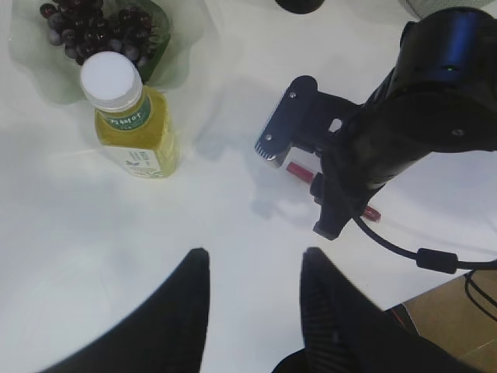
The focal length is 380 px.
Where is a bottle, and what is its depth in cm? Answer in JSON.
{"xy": [133, 127], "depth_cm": 32.2}
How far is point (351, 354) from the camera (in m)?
0.07
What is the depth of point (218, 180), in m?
0.47
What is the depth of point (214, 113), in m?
0.49
